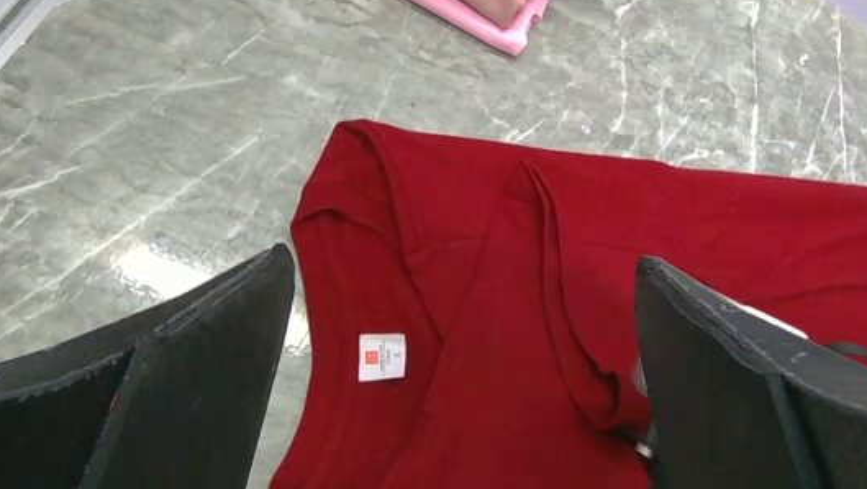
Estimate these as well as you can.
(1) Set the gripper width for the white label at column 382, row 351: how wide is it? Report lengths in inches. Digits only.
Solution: 1.0
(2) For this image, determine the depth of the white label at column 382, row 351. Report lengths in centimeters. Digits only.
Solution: 35.6
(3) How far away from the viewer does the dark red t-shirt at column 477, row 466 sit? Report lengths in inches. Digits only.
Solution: 13.9
